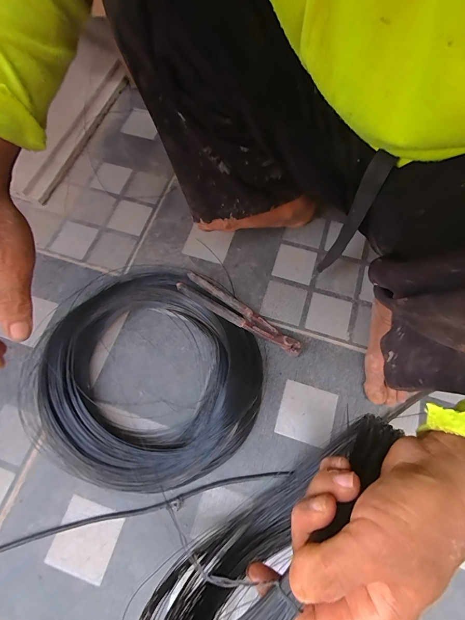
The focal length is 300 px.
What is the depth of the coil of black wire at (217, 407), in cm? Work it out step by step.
Edge pixels: (36, 378), (264, 378)
Actual size ≈ 35.3 cm
Size in pixels = 264 - 36 = 228 px
Depth = focal length · actual size / size in pixels = 300 · 35.3 / 228 = 46.4 cm
